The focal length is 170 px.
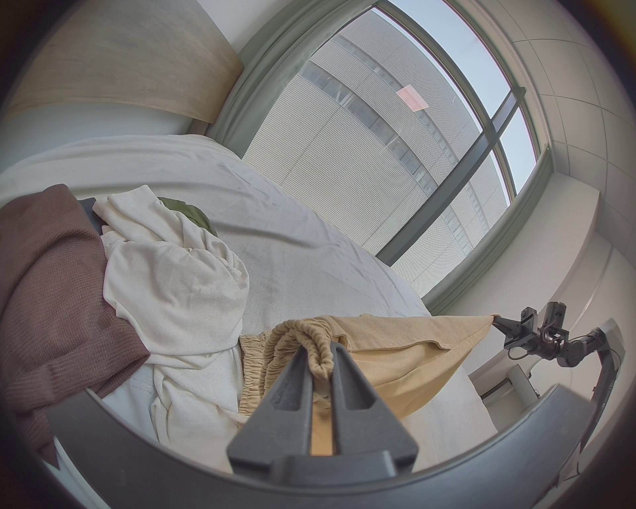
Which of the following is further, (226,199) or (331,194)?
(331,194)

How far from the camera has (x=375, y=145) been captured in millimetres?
1049

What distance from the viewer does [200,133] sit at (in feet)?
2.390

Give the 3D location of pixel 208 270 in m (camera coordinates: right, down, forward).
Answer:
(-0.121, 0.017, 0.170)

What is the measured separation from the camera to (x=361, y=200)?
124.0 cm

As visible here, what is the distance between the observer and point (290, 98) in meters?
0.834

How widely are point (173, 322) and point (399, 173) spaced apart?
57.67 inches

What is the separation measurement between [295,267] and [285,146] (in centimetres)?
94.1

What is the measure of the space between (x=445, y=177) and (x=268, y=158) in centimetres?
144.4

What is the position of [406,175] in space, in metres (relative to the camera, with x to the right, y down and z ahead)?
(0.694, -0.619, 1.181)

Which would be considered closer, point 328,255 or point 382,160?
point 328,255

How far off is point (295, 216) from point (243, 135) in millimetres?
627

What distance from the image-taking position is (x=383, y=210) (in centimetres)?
130.7

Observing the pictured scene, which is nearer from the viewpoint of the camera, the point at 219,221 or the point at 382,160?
the point at 219,221

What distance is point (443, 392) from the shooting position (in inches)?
14.86

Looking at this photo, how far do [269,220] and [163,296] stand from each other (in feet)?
1.331

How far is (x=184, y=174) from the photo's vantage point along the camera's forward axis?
36.0 cm

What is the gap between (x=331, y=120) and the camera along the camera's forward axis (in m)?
0.938

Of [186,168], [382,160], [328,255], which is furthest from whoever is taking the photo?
[382,160]

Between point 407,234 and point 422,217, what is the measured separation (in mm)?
190

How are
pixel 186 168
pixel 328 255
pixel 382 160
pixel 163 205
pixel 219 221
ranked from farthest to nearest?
pixel 382 160, pixel 328 255, pixel 186 168, pixel 219 221, pixel 163 205

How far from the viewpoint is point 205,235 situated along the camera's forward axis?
21.5 cm

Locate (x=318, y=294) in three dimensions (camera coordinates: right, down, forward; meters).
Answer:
(0.000, 0.090, 0.389)
